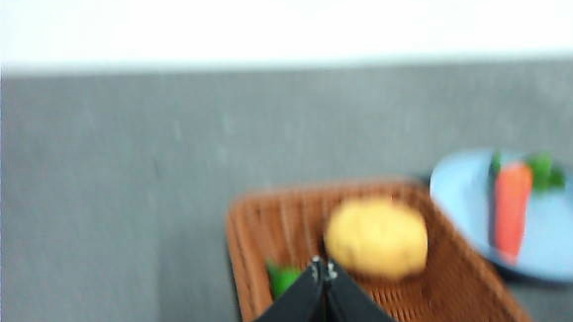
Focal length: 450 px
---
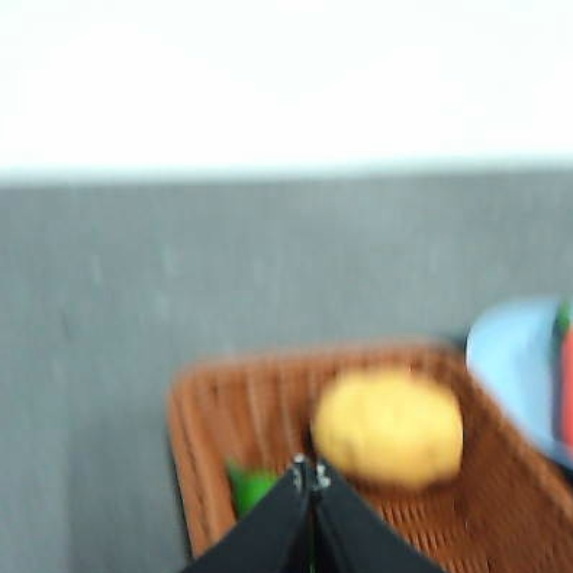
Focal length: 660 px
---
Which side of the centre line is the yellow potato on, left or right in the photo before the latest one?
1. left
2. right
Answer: 2. right
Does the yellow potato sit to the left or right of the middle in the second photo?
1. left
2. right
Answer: 2. right
